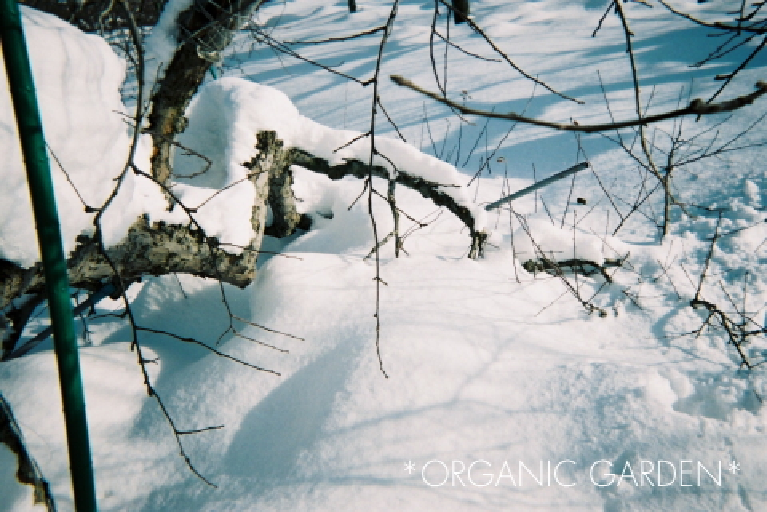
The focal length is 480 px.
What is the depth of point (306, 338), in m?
1.423
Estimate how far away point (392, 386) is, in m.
1.269
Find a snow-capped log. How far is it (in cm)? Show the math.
Pixel: (405, 181)
Opposite edges: (296, 149), (483, 226)
Size in the image = √((483 − 296)² + (226 − 149)²) = 202 px
True size ≈ 80.0 cm
Depth = focal length × true size ÷ size in the image = 480 × 80.0 ÷ 202 = 190.1 cm
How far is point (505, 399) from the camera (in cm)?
126.6
